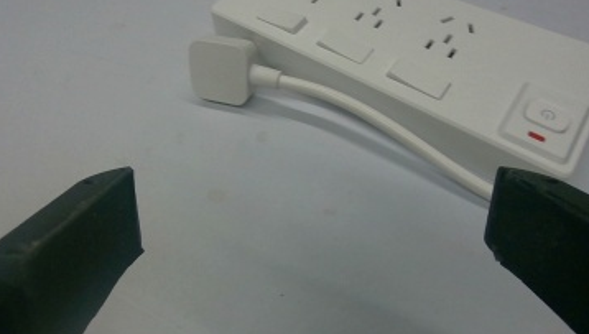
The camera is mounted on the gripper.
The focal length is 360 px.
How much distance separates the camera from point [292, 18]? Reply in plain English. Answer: Along the camera's viewing axis, point [292, 18] is 20.9cm out.
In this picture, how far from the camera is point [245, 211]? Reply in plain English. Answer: The range from the camera to point [245, 211] is 17.9cm.
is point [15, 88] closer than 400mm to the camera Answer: yes
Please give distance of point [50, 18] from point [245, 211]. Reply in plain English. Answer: The straight-line distance between point [50, 18] and point [245, 211] is 23.7cm.
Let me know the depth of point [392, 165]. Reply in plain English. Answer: Point [392, 165] sits 18.8cm from the camera.
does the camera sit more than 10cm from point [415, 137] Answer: yes
